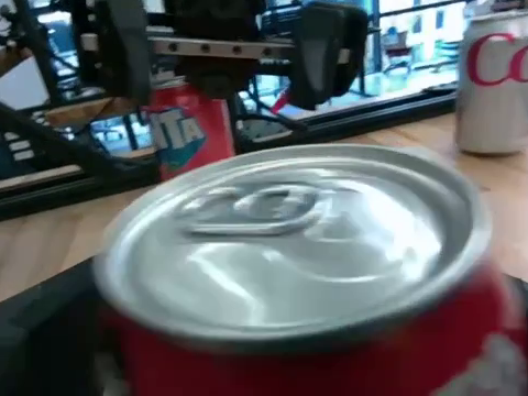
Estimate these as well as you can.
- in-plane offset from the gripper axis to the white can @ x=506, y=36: right by 197 mm, up by 76 mm
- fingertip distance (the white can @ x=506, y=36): 298 mm
